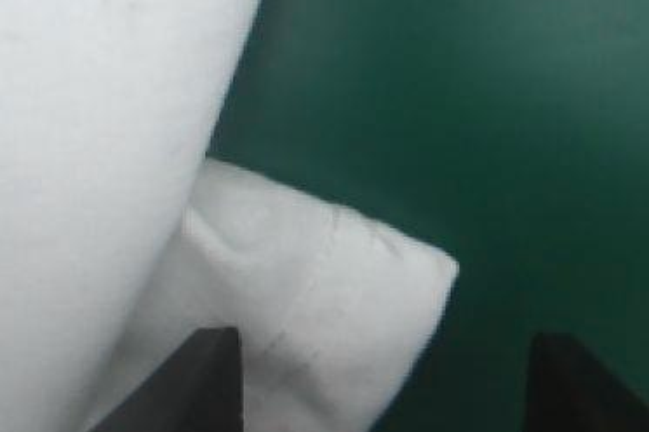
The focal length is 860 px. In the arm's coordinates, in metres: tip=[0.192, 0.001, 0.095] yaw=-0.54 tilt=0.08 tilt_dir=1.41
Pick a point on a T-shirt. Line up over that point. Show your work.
T-shirt: at (324, 286)
Going straight down, the gripper lands at: (384, 366)
Offset right in the image ~ -0.010 m
Offset up in the image ~ 0.013 m
Image right, in the arm's axes = (cos(yaw), sin(yaw)) = (cos(-0.54), sin(-0.54)) = (0.858, -0.514)
Image up, in the arm's axes = (-sin(yaw), cos(yaw)) = (0.514, 0.858)
Move = offset right * image right + offset up * image up = -0.010 * (0.858, -0.514) + 0.013 * (0.514, 0.858) = (-0.002, 0.016) m
Goal = tip + move = (0.192, 0.001) + (-0.002, 0.016) = (0.190, 0.017) m
Distance to move = sqrt((-0.002)**2 + 0.016**2) = 0.016 m
Lined up to begin with (within 0.02 m)? 0.016 < 0.02, so yes
